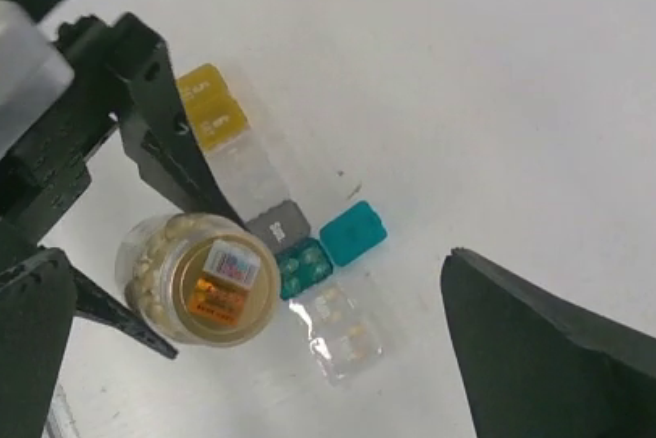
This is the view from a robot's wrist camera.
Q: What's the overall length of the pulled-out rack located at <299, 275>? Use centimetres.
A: I'd need a view that shows the pulled-out rack, and this one doesn't.
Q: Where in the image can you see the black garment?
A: This photo doesn't show any black garment.
